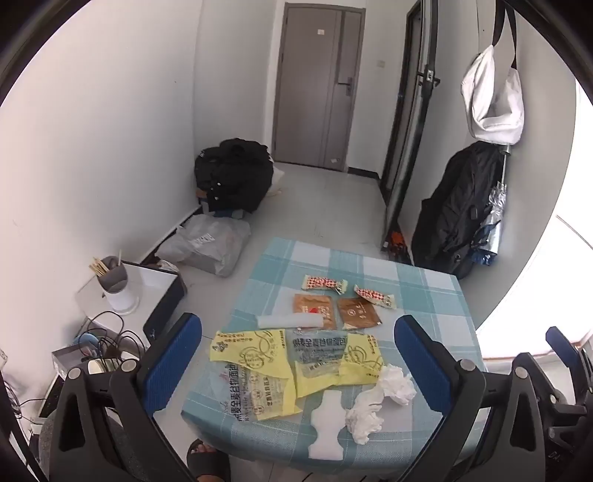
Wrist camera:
Operator: At what distance from the camera does pixel (117, 253) appear? (Unit: centimetres)
Robot: 72.8
Operator: Compute the norm of the vector from pixel (303, 291) to pixel (194, 173). (Unit: centimetres)
Robot: 112.4
Operator: what is the distance from camera to pixel (121, 182) minus the distance to pixel (178, 330)
(Unit: centimetres)
Robot: 58.6
Operator: How far are pixel (436, 143) and pixel (117, 253) from each other? (Unit: centimetres)
Robot: 151.3
Operator: How much is the distance from pixel (121, 182) to pixel (178, 330)? (Unit: centimetres)
Robot: 91.8
Operator: Relative to the camera, is pixel (194, 173) nearer than pixel (311, 135)? Answer yes or no.
Robot: Yes
